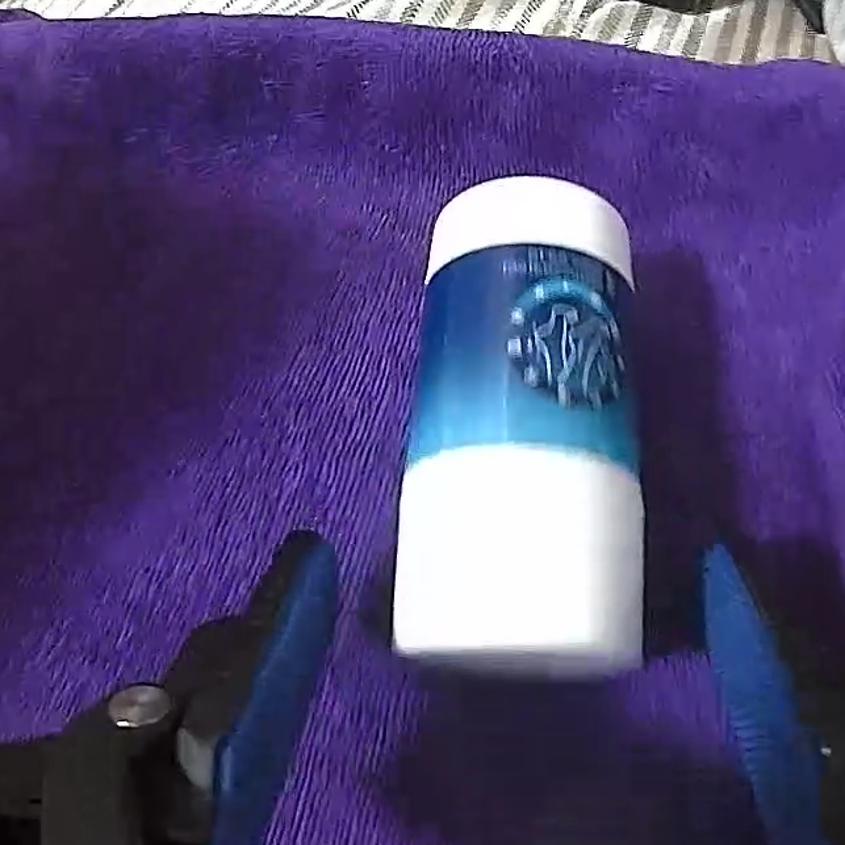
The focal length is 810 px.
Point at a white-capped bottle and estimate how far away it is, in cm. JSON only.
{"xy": [521, 485], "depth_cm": 10.5}
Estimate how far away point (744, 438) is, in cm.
14.2
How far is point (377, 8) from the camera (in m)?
0.22
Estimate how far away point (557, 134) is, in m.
0.16
